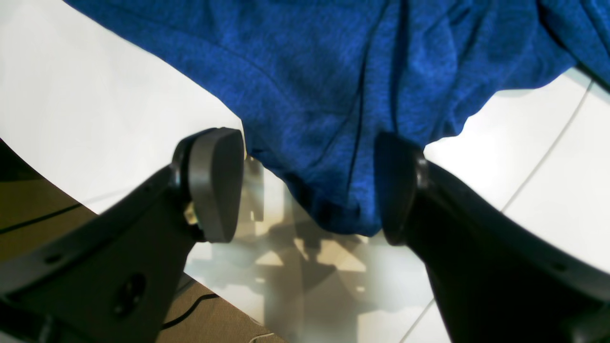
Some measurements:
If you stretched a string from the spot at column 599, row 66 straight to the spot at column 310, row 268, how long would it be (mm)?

183

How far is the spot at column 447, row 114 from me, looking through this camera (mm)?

112

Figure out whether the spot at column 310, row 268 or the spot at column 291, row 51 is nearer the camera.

spot at column 291, row 51

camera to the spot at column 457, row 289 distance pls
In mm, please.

67

